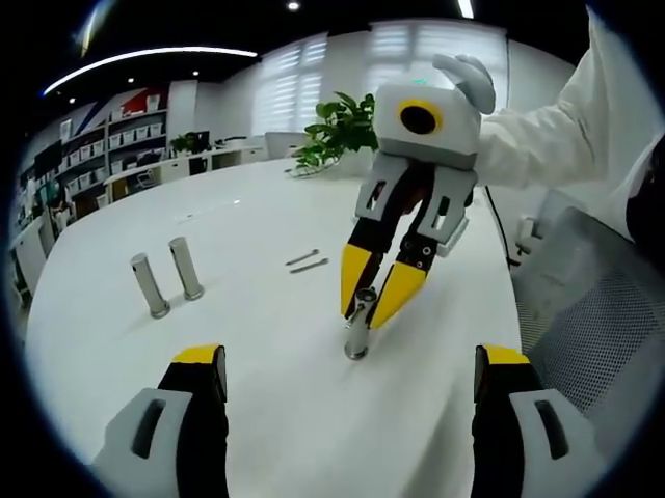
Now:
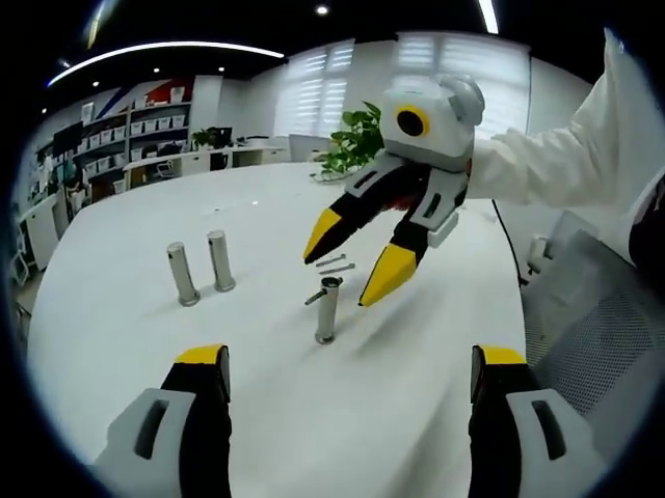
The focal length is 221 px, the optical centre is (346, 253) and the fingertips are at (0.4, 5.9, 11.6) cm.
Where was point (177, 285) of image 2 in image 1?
[146, 298]
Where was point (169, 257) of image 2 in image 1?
[133, 269]
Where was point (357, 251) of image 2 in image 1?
[332, 245]
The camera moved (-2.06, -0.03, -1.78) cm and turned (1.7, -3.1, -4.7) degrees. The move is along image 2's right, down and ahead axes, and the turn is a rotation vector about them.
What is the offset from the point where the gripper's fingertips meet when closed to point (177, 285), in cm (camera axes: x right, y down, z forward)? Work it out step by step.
Match in image 1: (146, 298)
Lens distortion: too large to triangulate
Depth: about 17.2 cm
Right of the camera: about -17.1 cm
Down from the camera: about 3.3 cm
From the fingertips = (right, down, depth) - fingertips = (-17.1, 3.3, 17.2) - (0.4, 5.9, 11.6) = (-17.5, -2.6, 5.6) cm
Would the fingertips close on that exact spot? no
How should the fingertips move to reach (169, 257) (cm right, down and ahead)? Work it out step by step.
Match in image 1: (133, 269)
Lens distortion: too large to triangulate
Depth: about 15.6 cm
Right of the camera: about -16.4 cm
Down from the camera: about 0.4 cm
From the fingertips = (right, down, depth) - fingertips = (-16.4, 0.4, 15.6) - (0.4, 5.9, 11.6) = (-16.8, -5.5, 4.0) cm
Would the fingertips close on that exact spot? no
